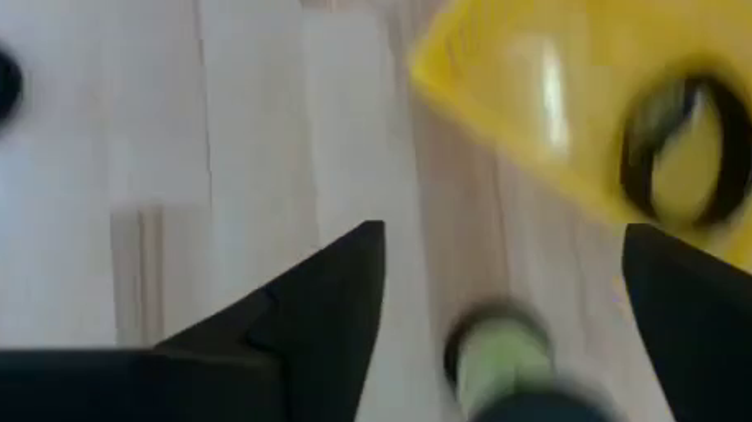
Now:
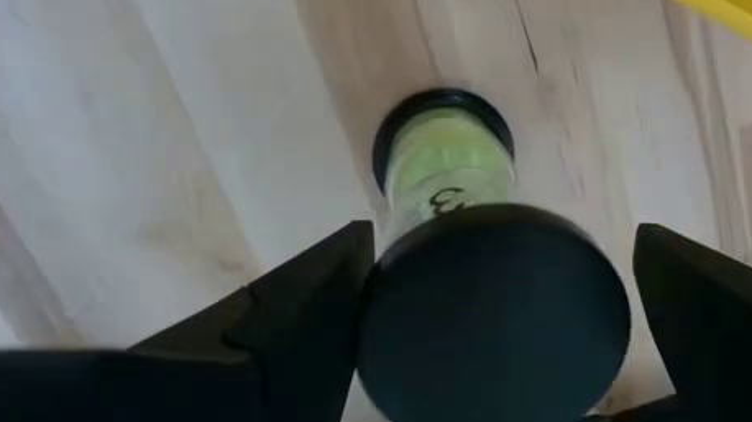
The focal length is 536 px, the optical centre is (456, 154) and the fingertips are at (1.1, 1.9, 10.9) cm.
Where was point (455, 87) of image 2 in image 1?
[520, 309]
